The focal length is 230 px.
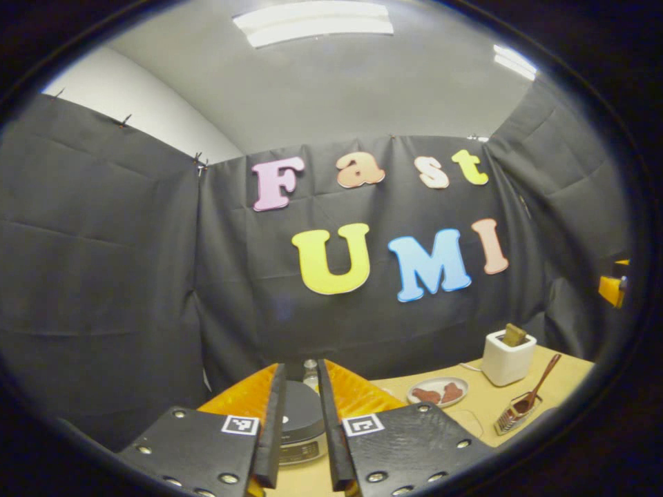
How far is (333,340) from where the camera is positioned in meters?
0.89

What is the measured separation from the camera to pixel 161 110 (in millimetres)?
1265

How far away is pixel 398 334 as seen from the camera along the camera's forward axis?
87.3 centimetres

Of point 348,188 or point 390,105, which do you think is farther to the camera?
point 390,105

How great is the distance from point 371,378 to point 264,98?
3.12 meters

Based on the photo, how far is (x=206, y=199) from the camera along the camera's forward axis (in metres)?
1.13

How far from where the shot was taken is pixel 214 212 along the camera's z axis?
1.11 metres

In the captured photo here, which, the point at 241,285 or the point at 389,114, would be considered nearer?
the point at 241,285

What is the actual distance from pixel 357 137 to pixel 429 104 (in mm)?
1872

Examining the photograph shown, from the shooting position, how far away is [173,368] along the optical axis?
648 millimetres

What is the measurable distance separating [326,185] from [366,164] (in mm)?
275

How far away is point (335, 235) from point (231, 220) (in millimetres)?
569

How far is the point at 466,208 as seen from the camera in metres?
1.01

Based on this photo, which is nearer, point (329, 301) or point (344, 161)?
point (329, 301)

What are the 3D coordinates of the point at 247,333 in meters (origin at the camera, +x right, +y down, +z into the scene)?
(-0.382, 0.454, 0.908)

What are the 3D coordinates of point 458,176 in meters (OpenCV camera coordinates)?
(0.764, -0.473, 1.078)

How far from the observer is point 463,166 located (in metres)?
1.10

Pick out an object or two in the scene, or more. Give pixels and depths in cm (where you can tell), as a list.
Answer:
- silver-and-black rice cooker (298,422)
- small plate (438,387): 54.1 cm
